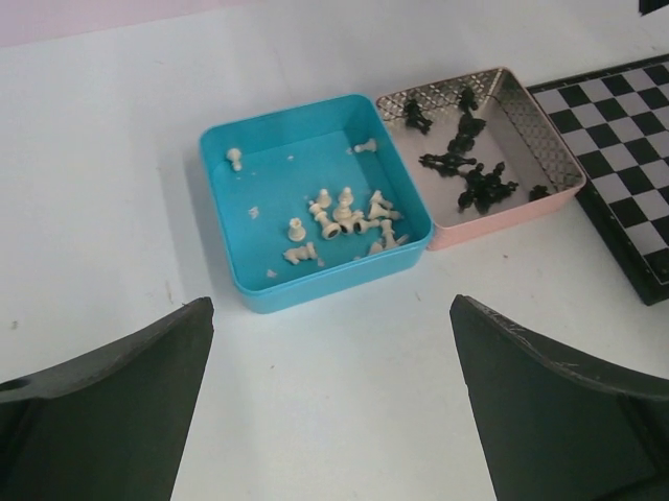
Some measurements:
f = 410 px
Query: Can you tell me whether moving the gripper 200 millimetres forward would leave its fingertips short of the pink tray seen at (518, 138)? (yes/no)
Result: Yes.
Query: Is the pink tray seen at (518, 138) to the left or right of the gripper in the image?
Result: Right.
Query: I'm trying to figure out the layout here. Is the blue tray seen at (296, 148) on the left or the right of the pink tray seen at (518, 138) in the photo?
Result: Left.
